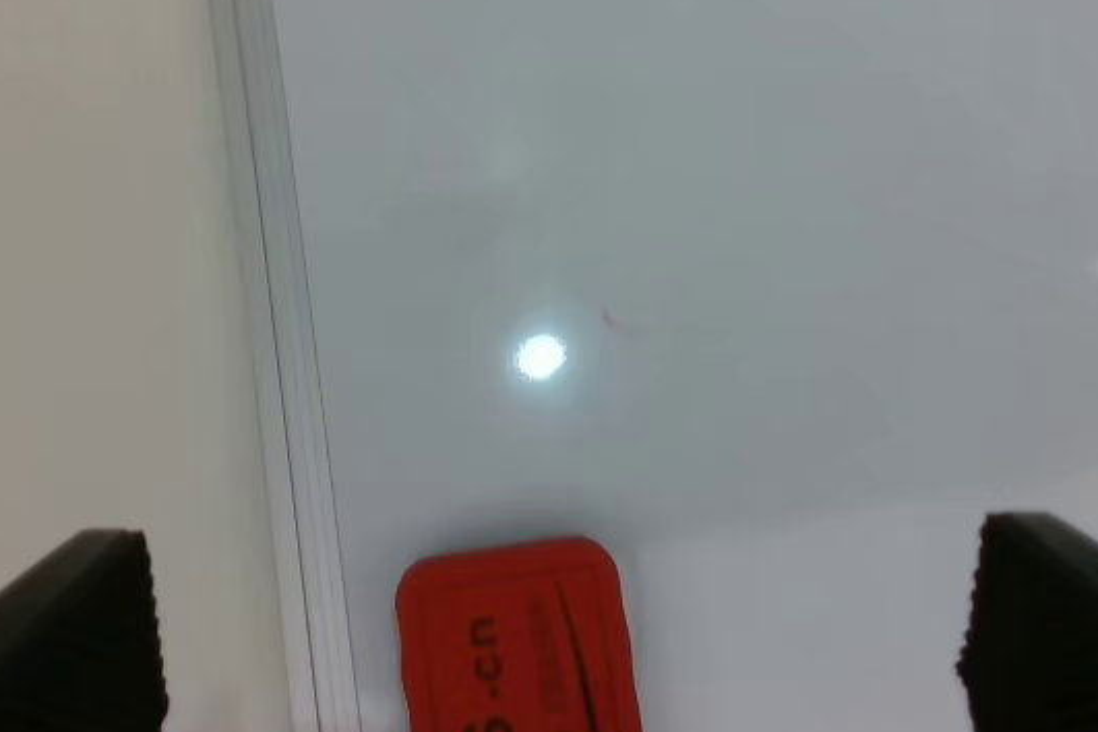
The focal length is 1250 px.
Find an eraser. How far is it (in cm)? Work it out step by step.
Pixel: (517, 650)
Endpoints: (402, 666), (630, 638)
Span in the image = sqrt((630 - 402)^2 + (666 - 638)^2) = 230 px
Physical span: about 5.6 cm
Depth = focal length * physical span / span in the image = 1250 * 5.6 / 230 = 30.4 cm
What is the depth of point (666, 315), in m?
0.346
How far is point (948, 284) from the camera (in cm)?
35.4
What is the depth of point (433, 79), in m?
0.353
